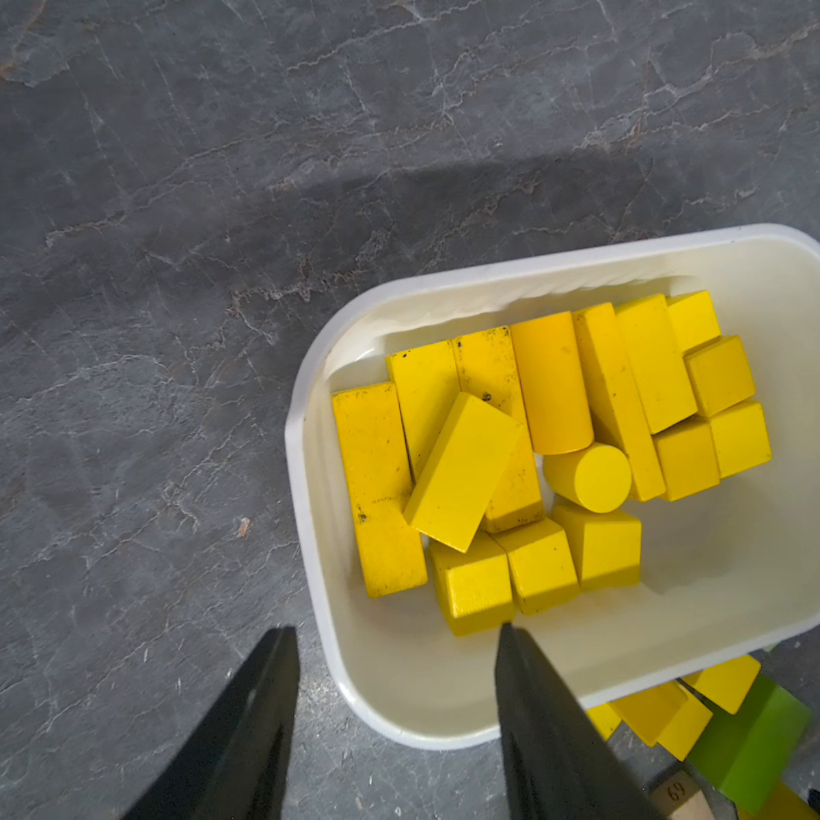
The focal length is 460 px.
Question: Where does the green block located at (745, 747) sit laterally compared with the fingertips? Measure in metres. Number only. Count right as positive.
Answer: +0.184

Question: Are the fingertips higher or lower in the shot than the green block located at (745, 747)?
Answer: higher

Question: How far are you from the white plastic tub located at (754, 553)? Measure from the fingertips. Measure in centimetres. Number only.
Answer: 22.6

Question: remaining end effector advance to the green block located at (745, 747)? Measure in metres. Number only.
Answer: 0.073

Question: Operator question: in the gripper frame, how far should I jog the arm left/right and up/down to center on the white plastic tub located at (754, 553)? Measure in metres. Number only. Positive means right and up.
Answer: +0.181, -0.080

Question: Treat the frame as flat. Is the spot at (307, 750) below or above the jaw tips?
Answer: below

